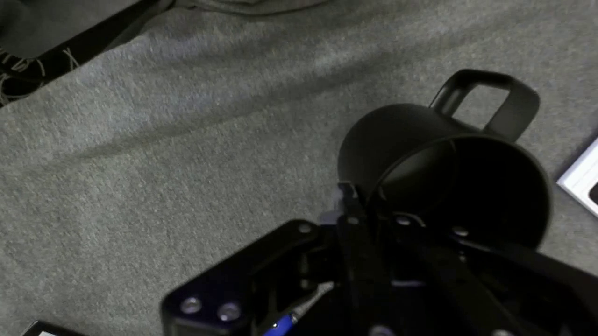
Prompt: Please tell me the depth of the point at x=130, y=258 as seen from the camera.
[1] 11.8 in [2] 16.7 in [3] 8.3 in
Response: 1

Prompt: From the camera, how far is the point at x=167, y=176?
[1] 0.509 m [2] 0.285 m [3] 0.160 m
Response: 2

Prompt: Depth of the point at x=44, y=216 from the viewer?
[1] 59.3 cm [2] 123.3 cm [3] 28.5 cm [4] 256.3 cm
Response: 3

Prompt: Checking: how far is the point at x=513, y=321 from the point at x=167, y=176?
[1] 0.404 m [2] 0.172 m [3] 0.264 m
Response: 3

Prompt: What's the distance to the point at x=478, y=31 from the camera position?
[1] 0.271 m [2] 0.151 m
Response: 1

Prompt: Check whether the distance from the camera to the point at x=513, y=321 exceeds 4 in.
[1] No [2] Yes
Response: 1

